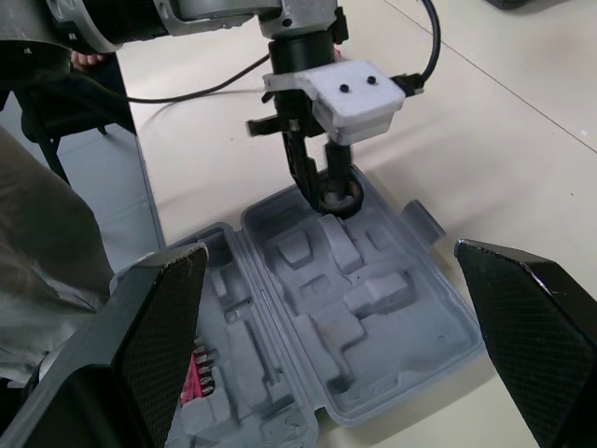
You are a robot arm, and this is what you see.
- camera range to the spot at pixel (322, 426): 24.7 centimetres
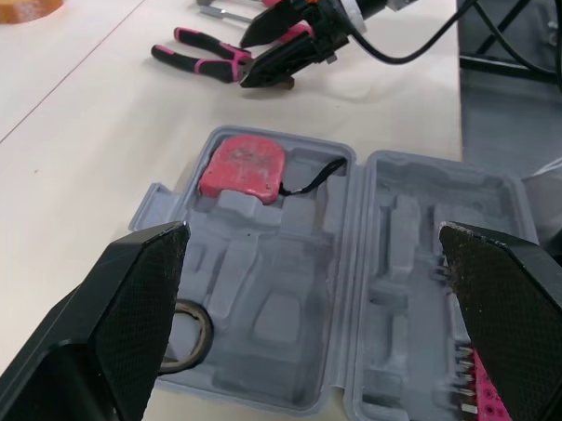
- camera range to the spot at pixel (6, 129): 33.6 centimetres
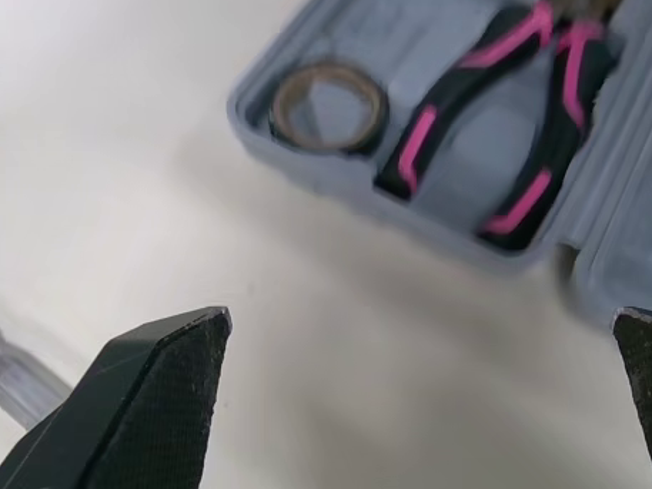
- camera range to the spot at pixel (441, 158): 20.2 centimetres
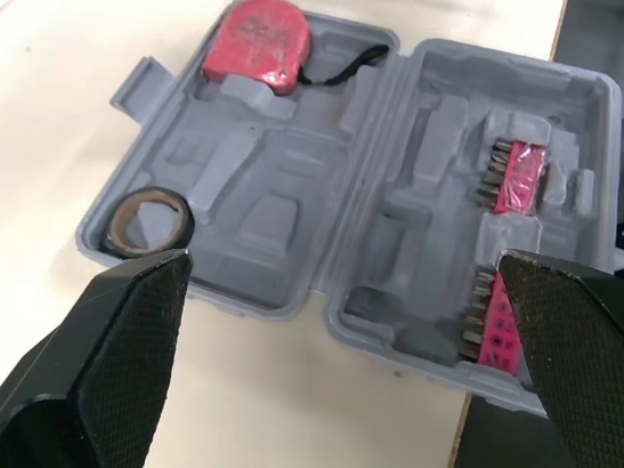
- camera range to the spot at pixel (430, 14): 32.3 centimetres
